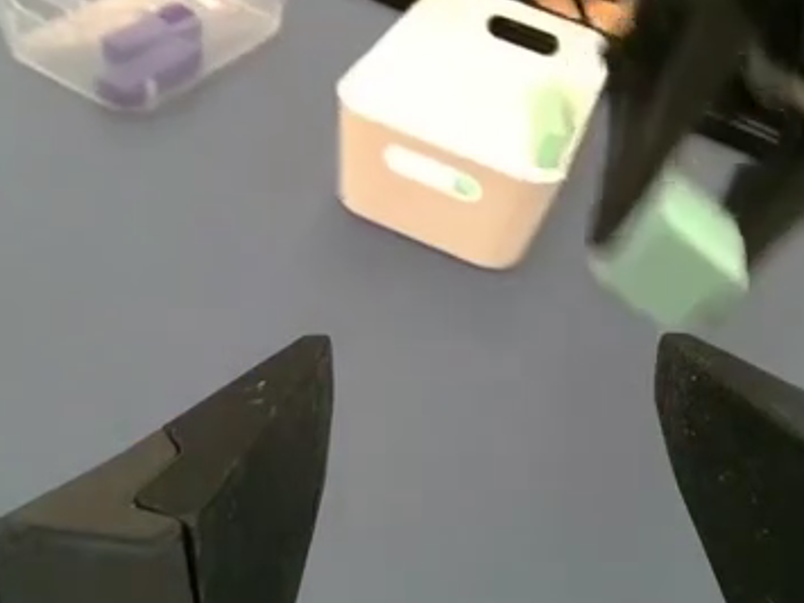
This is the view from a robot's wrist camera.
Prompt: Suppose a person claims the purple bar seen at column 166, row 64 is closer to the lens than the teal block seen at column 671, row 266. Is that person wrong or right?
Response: wrong

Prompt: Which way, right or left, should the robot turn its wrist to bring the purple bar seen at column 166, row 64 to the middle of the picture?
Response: left

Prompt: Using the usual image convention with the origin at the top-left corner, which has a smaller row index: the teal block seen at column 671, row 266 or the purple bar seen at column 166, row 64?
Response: the purple bar

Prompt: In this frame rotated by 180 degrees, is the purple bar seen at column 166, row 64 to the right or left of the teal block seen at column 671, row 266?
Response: right

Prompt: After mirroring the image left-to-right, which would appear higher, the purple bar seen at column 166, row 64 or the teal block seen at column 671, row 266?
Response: the purple bar

